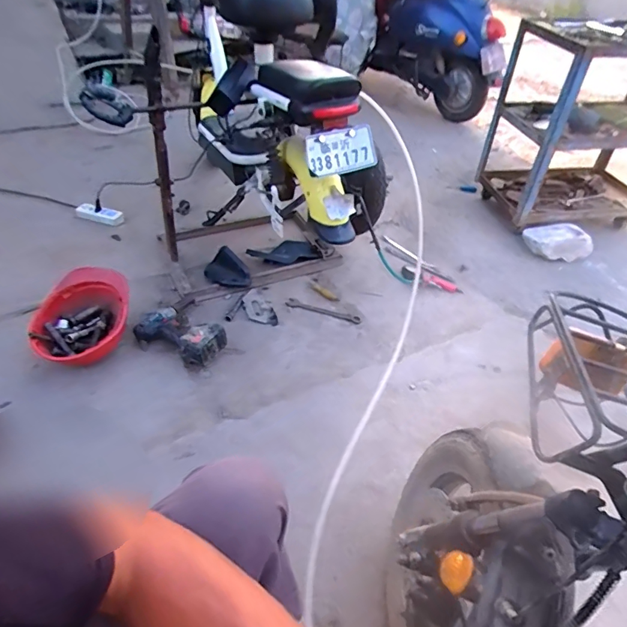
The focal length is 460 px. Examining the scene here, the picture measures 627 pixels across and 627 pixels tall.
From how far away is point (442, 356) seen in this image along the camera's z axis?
137.5 cm

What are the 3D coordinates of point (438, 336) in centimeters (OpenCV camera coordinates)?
(40.5, 7.3, 147.9)

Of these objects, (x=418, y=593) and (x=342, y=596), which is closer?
(x=418, y=593)

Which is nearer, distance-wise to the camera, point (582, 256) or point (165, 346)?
point (165, 346)

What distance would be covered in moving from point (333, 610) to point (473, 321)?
108.0cm

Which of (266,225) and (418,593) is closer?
(418,593)

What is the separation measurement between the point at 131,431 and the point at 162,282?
0.593 metres

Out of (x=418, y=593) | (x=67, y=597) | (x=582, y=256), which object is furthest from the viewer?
(x=582, y=256)

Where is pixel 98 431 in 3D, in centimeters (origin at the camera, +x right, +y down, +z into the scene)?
(-50.9, 27.9, 110.1)

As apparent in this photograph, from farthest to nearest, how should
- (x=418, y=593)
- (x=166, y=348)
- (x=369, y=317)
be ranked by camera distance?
1. (x=369, y=317)
2. (x=166, y=348)
3. (x=418, y=593)

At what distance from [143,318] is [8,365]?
0.353m

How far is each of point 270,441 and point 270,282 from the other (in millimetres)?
614

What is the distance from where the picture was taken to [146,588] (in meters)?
0.349

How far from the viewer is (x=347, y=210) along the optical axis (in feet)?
3.843

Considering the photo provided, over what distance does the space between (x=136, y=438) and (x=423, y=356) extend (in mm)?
803

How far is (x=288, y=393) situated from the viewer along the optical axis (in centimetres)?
122.7

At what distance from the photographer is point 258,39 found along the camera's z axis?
1.262m

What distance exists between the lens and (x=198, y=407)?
1.160 m

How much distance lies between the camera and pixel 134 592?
35.0 centimetres

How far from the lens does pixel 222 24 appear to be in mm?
1722

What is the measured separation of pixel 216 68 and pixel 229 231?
0.709m

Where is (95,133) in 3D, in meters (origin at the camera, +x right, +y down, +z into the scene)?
(-1.063, -0.879, 2.267)

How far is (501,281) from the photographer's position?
5.835 ft
